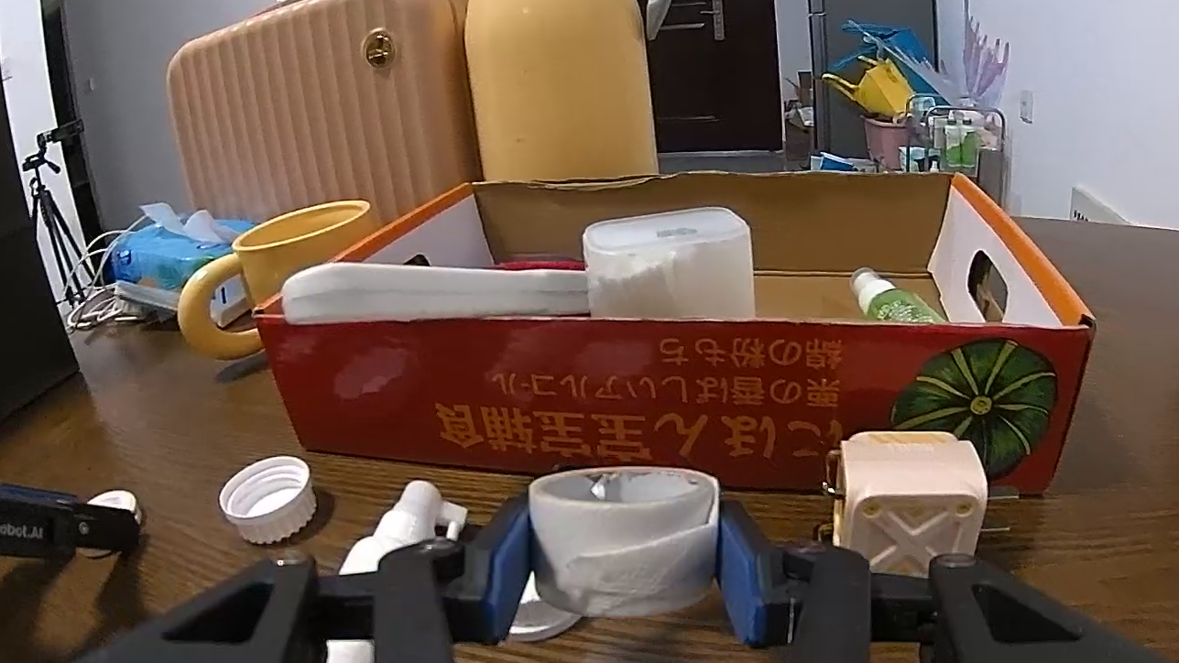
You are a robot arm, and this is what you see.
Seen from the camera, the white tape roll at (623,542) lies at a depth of 0.114 metres.
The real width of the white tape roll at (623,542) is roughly 0.033 metres.
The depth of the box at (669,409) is 0.233 metres.
